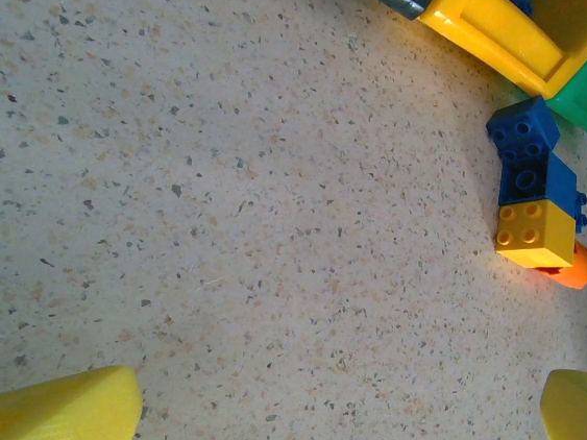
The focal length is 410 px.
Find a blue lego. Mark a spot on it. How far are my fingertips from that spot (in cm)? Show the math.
Where the fingertips would meet: pixel (339, 389), depth ≈ 9.3 cm
Blue lego: pixel (522, 128), depth ≈ 25.0 cm
Ahead = object depth - fingertip depth = 25.0 - 9.3 = 15.7 cm
Right of the fingertips ≈ 11.6 cm
Down from the fingertips ≈ -10.3 cm
Straight-line distance = √(ahead² + right² + down²) = √(15.7² + 11.6² + (-10.3)²) = 22.1 cm
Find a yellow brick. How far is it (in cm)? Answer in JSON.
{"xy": [536, 230], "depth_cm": 23.7}
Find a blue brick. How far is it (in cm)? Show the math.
Pixel: (529, 178)
Edges: (501, 173), (576, 191)
Size in the image = √((576 - 501)² + (191 - 173)²) = 77 px
Actual size ≈ 4.9 cm
Depth = focal length · actual size / size in the image = 410 · 4.9 / 77 = 26.1 cm
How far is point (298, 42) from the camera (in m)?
0.18
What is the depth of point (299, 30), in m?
0.18
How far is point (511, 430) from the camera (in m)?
0.25
